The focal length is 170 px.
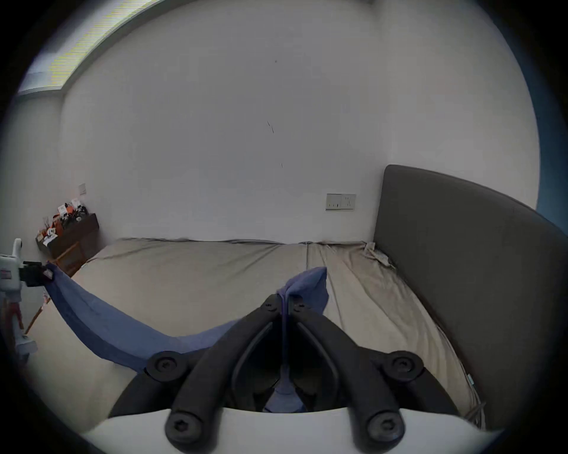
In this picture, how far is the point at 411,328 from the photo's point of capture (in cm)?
40.3

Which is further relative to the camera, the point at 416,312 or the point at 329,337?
the point at 416,312

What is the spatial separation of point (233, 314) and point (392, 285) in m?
0.671

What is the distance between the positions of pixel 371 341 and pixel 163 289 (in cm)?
81.9

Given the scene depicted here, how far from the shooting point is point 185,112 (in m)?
0.673

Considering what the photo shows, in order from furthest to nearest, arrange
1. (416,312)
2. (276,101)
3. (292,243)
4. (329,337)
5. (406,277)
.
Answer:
(292,243)
(276,101)
(406,277)
(416,312)
(329,337)

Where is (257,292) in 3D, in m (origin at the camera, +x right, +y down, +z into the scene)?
(-0.103, 0.255, 0.624)

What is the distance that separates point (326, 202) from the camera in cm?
91.7

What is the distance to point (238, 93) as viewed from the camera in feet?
2.165

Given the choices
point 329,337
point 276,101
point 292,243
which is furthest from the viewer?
point 292,243

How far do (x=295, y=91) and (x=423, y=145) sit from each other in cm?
67.0

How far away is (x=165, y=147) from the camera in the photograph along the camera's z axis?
741 millimetres

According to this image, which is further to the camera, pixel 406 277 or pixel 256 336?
pixel 406 277

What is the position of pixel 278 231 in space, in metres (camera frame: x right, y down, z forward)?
(-0.030, 0.023, 0.982)

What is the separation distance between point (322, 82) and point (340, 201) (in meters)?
0.675

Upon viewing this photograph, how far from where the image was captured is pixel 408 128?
601 millimetres

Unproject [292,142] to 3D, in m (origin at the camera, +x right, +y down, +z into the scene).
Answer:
(0.043, -0.429, 0.781)

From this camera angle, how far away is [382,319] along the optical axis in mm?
468

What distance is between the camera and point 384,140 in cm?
76.9

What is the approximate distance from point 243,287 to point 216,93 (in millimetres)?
958

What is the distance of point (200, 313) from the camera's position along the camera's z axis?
500mm

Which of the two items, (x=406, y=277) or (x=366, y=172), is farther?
(x=366, y=172)

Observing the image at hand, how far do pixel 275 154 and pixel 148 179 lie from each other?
811mm
